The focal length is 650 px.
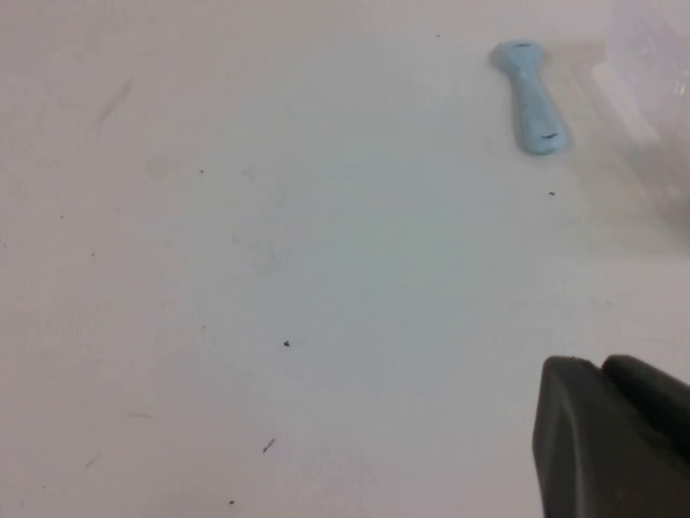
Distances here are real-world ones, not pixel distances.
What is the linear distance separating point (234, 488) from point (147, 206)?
20.4cm

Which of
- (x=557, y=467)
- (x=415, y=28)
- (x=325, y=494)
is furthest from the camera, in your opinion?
(x=415, y=28)

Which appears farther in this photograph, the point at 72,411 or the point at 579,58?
the point at 579,58

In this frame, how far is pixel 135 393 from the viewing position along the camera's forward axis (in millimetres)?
294

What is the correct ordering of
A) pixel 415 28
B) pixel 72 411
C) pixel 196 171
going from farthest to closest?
pixel 415 28 > pixel 196 171 > pixel 72 411

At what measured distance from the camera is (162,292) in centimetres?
34.1

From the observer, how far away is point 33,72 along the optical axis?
0.556 m

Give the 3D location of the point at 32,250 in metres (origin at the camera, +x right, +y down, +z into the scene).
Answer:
(-0.179, -0.008, 0.377)

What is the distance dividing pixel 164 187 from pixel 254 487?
22.3 centimetres

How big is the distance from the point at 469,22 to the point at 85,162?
0.330 metres

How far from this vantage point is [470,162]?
400mm

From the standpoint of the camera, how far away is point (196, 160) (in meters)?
0.432

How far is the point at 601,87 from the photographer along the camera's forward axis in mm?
451

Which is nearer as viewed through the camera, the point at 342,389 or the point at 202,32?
the point at 342,389

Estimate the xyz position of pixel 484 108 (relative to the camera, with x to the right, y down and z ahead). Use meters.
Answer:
(0.093, -0.107, 0.447)

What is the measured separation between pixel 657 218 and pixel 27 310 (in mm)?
329

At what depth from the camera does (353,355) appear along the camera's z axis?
296 millimetres

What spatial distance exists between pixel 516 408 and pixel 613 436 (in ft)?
0.618

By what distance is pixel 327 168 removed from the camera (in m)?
0.410

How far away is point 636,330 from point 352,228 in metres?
0.153

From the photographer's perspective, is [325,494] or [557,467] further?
[325,494]

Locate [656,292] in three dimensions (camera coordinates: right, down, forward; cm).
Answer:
(14.2, 1.3, 30.5)

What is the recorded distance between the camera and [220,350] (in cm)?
30.7
